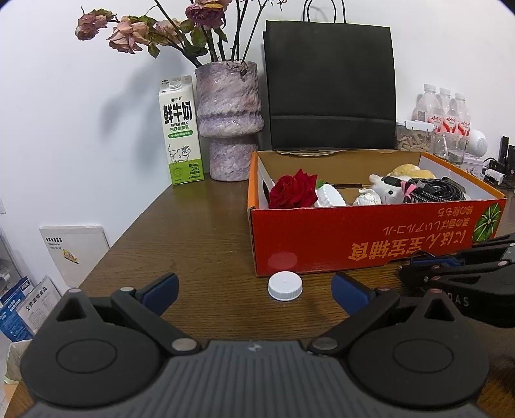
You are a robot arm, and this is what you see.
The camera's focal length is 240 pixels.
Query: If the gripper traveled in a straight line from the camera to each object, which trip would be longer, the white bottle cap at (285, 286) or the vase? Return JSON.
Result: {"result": "the vase"}
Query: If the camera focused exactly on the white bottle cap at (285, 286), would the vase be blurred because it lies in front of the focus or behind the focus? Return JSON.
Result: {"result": "behind the focus"}
